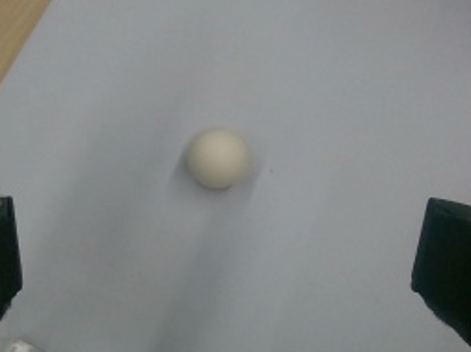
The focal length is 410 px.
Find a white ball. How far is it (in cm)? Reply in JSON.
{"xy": [216, 155], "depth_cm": 25.6}
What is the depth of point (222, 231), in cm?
27.7
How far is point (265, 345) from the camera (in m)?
0.249
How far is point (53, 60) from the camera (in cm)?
35.4
